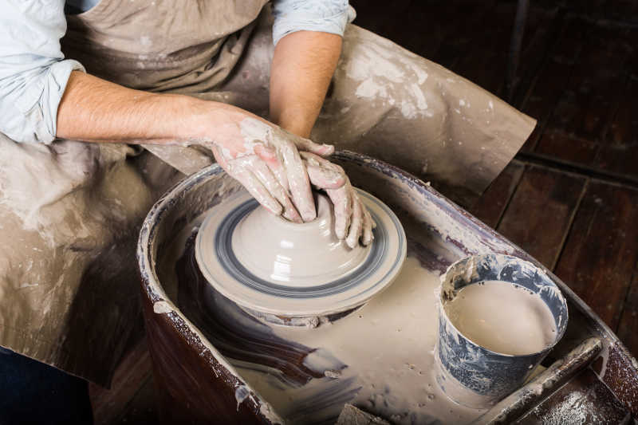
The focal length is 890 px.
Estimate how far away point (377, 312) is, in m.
1.248
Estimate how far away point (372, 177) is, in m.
1.369
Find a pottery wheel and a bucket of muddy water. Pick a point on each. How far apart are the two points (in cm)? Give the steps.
Pottery wheel: at (296, 258), depth ≈ 119.3 cm
Bucket of muddy water: at (494, 326), depth ≈ 112.5 cm
Offset in the image plane ≈ 26.6 cm
Depth offset = 119.3 − 112.5 = 6.8 cm
Total distance = √(offset in the image plane² + depth offset²) = √(26.6² + 6.8²) = 27.5 cm
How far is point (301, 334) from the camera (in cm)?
121.7
